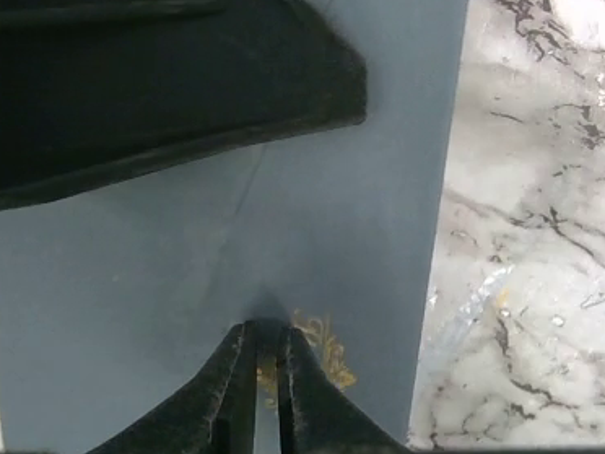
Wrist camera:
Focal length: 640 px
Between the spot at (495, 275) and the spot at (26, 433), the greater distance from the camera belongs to the spot at (26, 433).
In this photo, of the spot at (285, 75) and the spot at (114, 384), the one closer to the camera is the spot at (285, 75).
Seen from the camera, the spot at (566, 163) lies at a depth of 135 mm.
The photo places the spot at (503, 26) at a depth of 128 mm.
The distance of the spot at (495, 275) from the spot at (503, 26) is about 53 mm.
